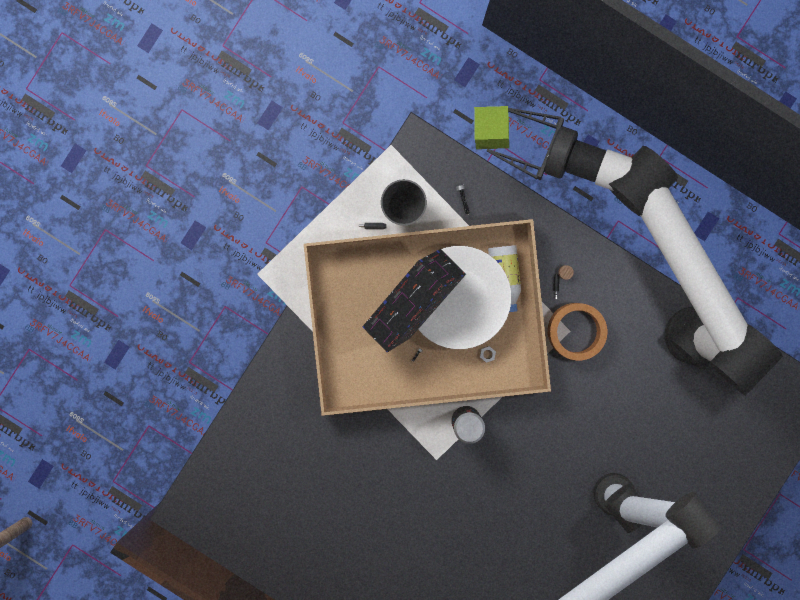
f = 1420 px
Depth of the box at [414, 300] from the viewer? Answer in m. Answer in JSON.
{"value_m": 2.36}

What's the range from the camera to the cup at [403, 202]? Answer in m. Answer in JSON.
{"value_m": 2.53}

Estimate the camera's range to the can at [468, 424]. Answer in m. Answer in JSON.
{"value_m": 2.40}

For this image, determine the depth of the spot at [598, 543]. Answer in m. Answer in JSON.
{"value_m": 2.54}

From where this photo was taken, how far away is the spot at [398, 350]? Answer in m. Answer in JSON.
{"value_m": 2.53}

Which is closer to where the photo was taken from, the spot at [570, 200] or the spot at [634, 189]? Answer in JSON.
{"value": "spot at [634, 189]"}

Give me the range from the camera to the spot at [164, 525]. Answer in m. Answer in JSON.
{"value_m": 2.54}

how far is the can at [468, 424] from the box at [414, 300] in real life
Answer in m. Answer in JSON.
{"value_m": 0.23}

